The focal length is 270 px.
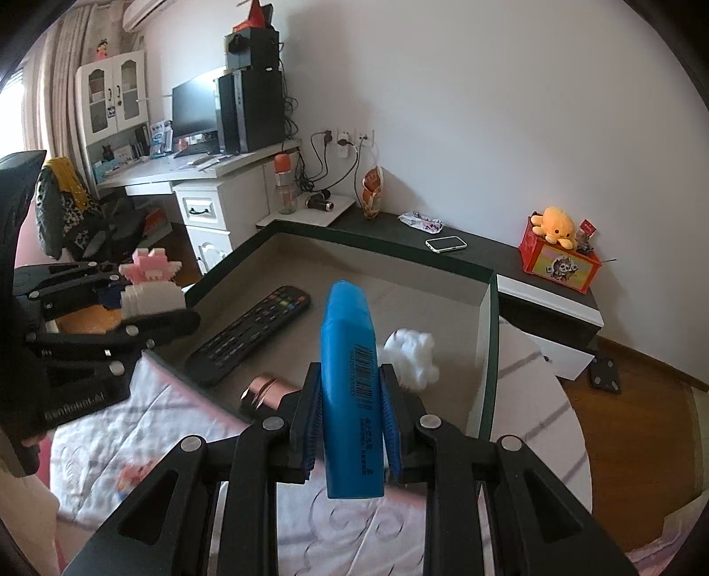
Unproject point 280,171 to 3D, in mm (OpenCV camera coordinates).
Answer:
(-268, -513, 956)

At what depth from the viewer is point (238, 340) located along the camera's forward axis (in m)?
0.23

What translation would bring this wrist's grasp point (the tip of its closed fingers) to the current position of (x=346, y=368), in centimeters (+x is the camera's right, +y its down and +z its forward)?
(-0.2, -1.2, -3.0)

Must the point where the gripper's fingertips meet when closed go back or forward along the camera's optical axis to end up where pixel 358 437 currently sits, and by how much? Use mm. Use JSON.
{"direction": "back", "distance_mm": 45}

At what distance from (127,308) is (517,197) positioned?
1210 mm

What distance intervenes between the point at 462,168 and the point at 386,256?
2.962 ft

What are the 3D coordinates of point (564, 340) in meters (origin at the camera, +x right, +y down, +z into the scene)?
(0.819, 0.142, 0.792)

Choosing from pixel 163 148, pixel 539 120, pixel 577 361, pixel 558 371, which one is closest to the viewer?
pixel 539 120

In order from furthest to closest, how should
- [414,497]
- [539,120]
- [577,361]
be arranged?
[577,361]
[539,120]
[414,497]

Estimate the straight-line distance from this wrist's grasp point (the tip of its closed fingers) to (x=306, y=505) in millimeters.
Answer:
109

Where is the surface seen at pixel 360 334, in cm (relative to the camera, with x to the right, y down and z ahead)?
(0.5, 1.3, 11.3)

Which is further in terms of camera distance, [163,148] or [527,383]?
[163,148]

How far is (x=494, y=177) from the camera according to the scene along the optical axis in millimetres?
897

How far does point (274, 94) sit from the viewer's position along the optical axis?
2.869ft

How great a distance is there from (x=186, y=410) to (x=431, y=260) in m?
0.28

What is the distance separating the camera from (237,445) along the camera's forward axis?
0.203ft

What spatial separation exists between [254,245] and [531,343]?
0.34 m

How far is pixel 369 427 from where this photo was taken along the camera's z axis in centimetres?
8.8

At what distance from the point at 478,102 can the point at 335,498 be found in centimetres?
116.2

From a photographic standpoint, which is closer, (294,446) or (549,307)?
(294,446)

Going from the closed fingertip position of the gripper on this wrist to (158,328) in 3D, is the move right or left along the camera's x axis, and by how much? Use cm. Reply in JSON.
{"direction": "left", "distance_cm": 10.3}

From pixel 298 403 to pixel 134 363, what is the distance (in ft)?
0.28

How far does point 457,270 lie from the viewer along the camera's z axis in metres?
0.28

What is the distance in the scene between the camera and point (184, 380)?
0.16m

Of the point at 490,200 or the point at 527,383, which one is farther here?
the point at 490,200

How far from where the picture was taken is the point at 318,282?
318 mm

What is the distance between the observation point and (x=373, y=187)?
1.06 metres
